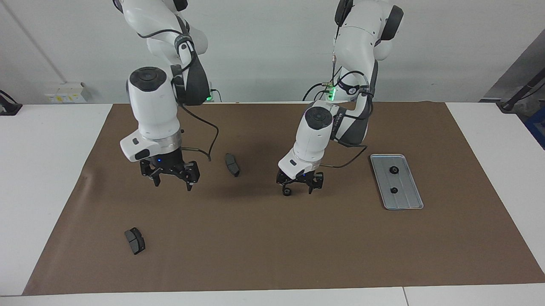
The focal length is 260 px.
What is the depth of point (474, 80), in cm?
201.5
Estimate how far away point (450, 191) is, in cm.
98.8
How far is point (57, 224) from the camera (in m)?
0.88
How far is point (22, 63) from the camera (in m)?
1.70
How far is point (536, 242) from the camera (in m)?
0.89
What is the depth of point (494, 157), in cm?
108.9
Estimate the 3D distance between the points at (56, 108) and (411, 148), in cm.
157.7
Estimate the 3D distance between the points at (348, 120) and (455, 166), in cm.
65.5
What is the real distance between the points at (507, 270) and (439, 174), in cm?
36.3
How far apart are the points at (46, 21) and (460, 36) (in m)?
2.52
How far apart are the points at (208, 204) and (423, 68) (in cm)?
182.9
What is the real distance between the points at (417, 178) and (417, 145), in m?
0.17
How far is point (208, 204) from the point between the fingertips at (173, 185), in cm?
21.6
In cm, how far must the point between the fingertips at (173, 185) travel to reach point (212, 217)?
21.8
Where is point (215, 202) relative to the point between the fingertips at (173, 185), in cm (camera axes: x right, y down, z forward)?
7.6, 8.3, 19.6
